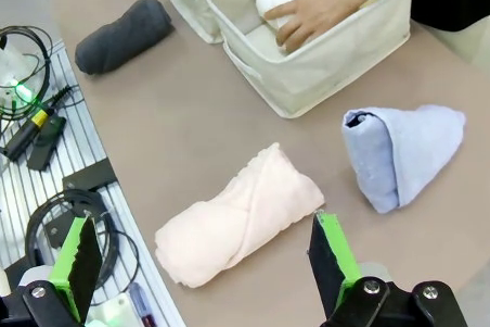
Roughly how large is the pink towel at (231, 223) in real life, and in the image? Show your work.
True size ≈ 20.7 cm
Endpoints: (168, 272), (298, 172)
Size in pixels = √((298 - 168)² + (272 - 172)²) = 164 px
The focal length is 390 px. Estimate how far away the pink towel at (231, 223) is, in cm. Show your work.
Distance from the camera = focal length · true size / size in pixels = 390 · 20.7 / 164 = 49.2 cm
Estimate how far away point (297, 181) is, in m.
0.482
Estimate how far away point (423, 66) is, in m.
0.590
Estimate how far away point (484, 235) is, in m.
0.422
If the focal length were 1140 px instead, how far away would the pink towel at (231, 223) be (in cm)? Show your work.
Distance from the camera = focal length · true size / size in pixels = 1140 · 20.7 / 164 = 143.9 cm
